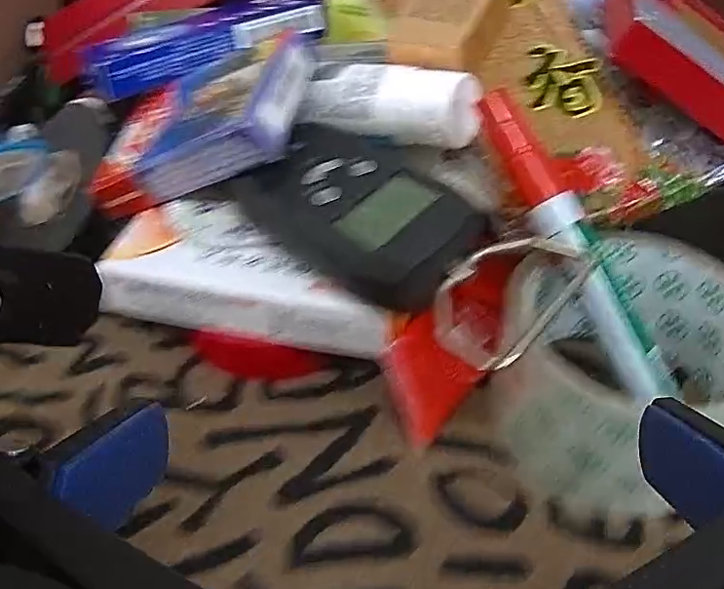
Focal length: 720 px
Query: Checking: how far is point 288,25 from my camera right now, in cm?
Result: ~31.1 centimetres
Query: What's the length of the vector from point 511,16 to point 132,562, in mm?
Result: ~267 millimetres
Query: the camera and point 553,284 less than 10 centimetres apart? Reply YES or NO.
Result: NO
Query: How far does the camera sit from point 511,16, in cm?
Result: ~27.9 centimetres
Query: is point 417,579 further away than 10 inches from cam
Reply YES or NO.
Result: NO
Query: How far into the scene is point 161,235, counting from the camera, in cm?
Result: ~26.1 centimetres
